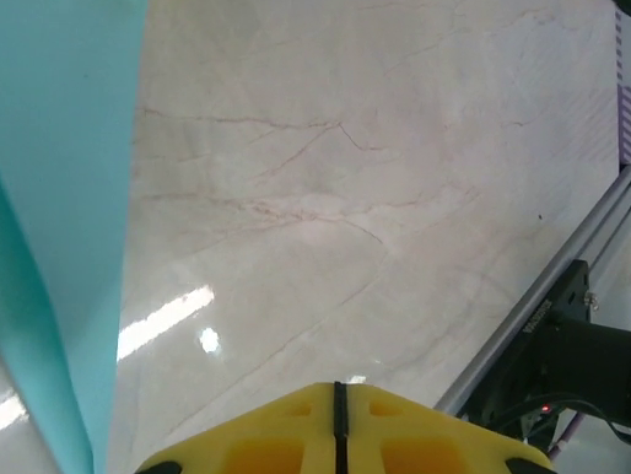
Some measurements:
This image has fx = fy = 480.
Q1. Which is the more faraway one, the surface at (464, 260) or the paper at (50, 176)?
A1. The surface at (464, 260)

Q2. which one closer to camera, the surface at (437, 457) or the surface at (228, 299)?
A2. The surface at (437, 457)

Q3. How long would a straight line from the paper at (50, 176) to the surface at (228, 299) be?
A3. 0.064 m

Q4. camera to the surface at (14, 6) distance pls
A4. 0.109 m

Q5. Estimate the true distance between the surface at (464, 260) and the surface at (415, 462).
A5. 0.207 m

Q6. checking depth order, the surface at (238, 182) or the surface at (415, 462) nearer the camera?
A6. The surface at (415, 462)

Q7. Tell me how far into the scene the surface at (522, 134) sits, measured from the camera.
A7. 0.305 m

Q8. Any idea how far the surface at (522, 134) is from the surface at (437, 457)?
A8. 0.281 m

